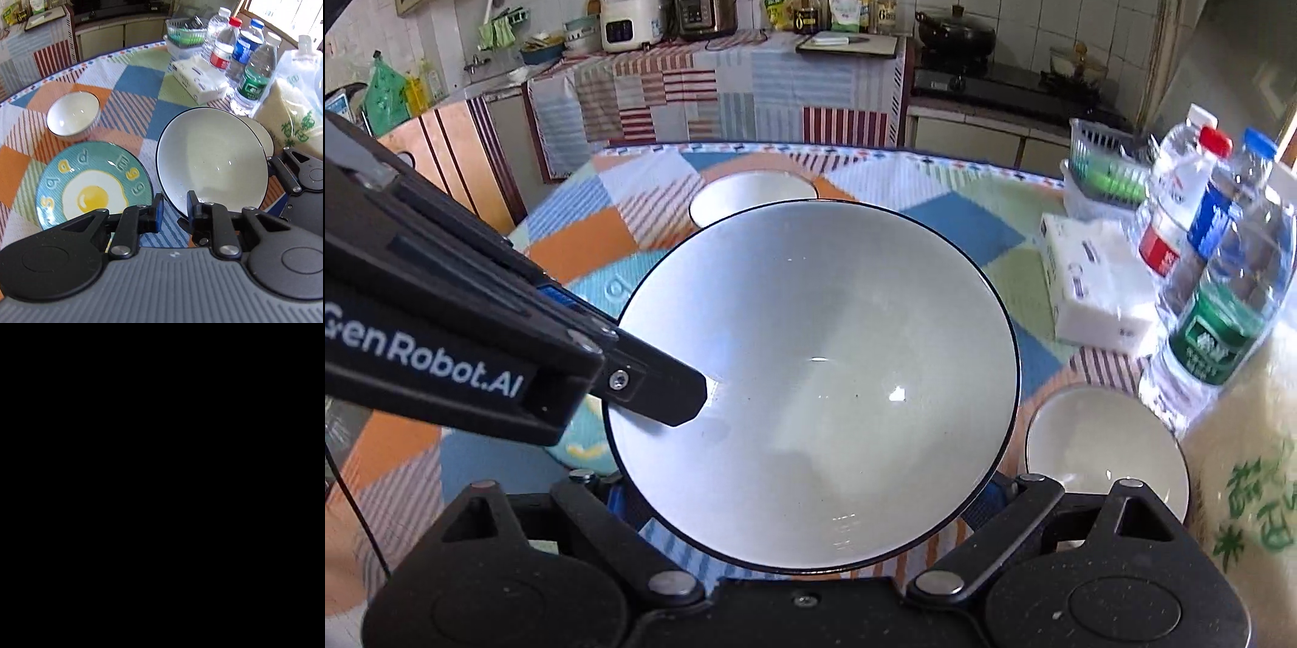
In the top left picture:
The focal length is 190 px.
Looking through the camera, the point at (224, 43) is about 39 cm away.
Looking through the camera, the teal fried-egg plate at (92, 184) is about 31 cm away.
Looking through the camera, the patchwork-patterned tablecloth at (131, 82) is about 47 cm away.
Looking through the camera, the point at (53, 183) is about 29 cm away.
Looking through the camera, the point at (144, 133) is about 40 cm away.
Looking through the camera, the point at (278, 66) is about 30 cm away.
